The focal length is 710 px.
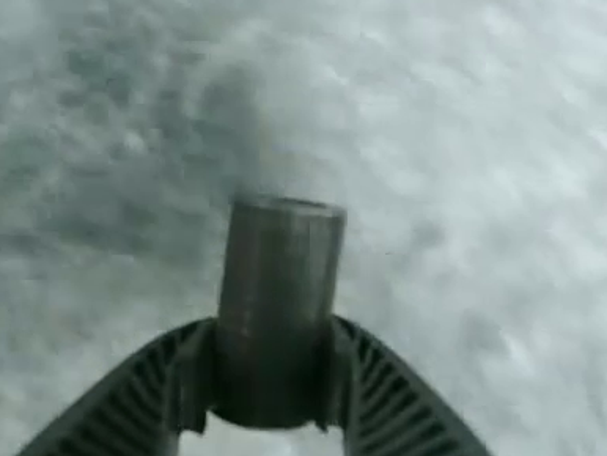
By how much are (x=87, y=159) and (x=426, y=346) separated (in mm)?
90

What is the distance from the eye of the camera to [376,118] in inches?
6.69

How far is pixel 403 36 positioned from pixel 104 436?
12.0cm

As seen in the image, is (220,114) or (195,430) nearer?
(195,430)

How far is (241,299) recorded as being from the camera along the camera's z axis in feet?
0.39

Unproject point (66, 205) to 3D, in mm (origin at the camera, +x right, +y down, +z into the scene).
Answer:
(-54, -5, 162)

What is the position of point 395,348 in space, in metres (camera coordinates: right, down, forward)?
(0.021, 0.028, 0.165)

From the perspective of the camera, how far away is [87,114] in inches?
6.45

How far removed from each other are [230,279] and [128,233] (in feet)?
0.17

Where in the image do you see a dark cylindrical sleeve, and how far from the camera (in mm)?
(277, 285), 116 mm

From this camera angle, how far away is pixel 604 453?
0.17 meters

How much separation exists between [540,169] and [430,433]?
0.314 ft

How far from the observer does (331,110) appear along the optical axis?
16.9 centimetres

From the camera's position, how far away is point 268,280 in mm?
116

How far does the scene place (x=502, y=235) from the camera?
0.17m

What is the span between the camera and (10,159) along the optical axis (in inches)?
6.34

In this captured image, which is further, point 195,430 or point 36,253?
point 36,253
